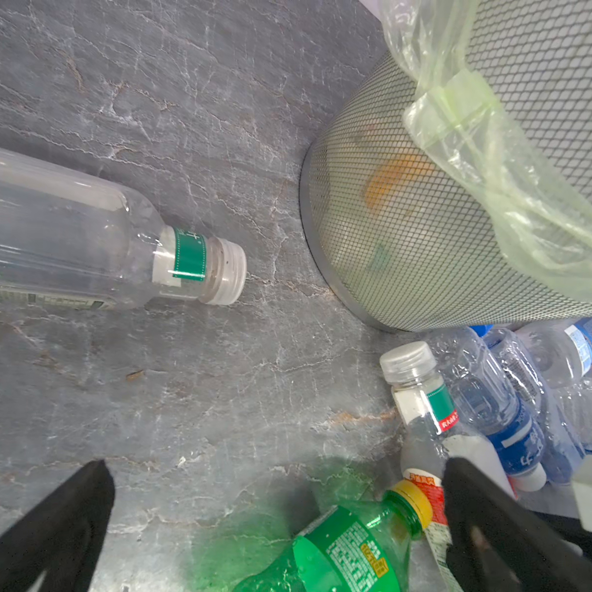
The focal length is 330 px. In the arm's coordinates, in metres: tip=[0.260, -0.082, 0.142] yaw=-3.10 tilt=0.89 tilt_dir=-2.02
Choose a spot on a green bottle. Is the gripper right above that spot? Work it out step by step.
Green bottle: pixel (348, 553)
Where the gripper would land: (158, 439)
Gap right in the image ≈ 0.101 m
Gap up in the image ≈ -0.059 m
Image right, in the arm's axes = (cos(yaw), sin(yaw)) = (cos(-3.10), sin(-3.10)) = (-0.999, -0.042)
Image up, in the arm's axes = (-sin(yaw), cos(yaw)) = (0.042, -0.999)
Move = gap right × image right + gap up × image up = 0.101 × (-0.999, -0.042) + (-0.059) × (0.042, -0.999) = (-0.103, 0.055) m
Goal = tip + move = (0.260, -0.082) + (-0.103, 0.055) = (0.157, -0.027) m
Distance to move = √((-0.103)² + 0.055²) = 0.117 m
Lined up (within 0.02 m)? 0.117 ≥ 0.02, so no
